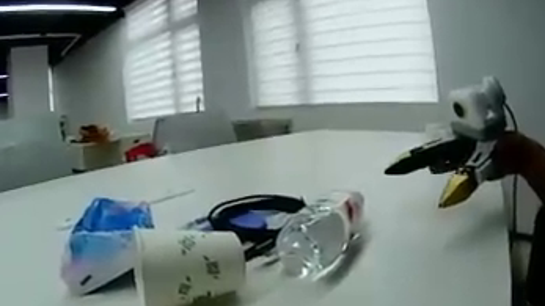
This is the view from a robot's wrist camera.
Would turning the camera to the right make the blue bag at (98, 242) drift toward the edge of the frame?
Answer:
yes
If a pan meant to centre the blue bag at (98, 242) went the right way but far too far, which edge of the view would the blue bag at (98, 242) drift toward, left or right?
Answer:
right
Would pulling the paper cup to the right bring it closer to the centre of the photo?
Answer:
yes
